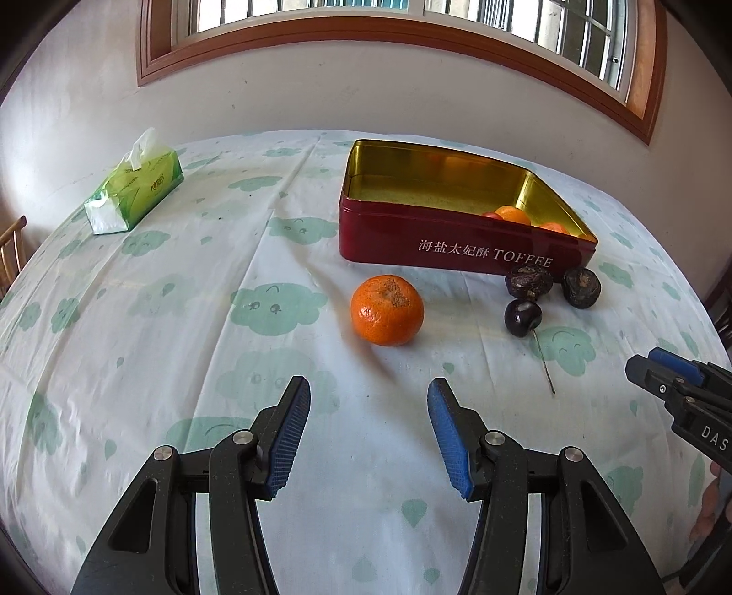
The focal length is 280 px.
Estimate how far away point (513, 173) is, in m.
0.309
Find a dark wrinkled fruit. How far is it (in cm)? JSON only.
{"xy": [580, 283], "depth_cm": 19.2}
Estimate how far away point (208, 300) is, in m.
0.179
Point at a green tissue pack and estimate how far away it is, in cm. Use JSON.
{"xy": [148, 172], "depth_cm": 24.8}
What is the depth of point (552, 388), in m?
0.150
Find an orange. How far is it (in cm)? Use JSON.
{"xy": [387, 308], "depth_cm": 14.7}
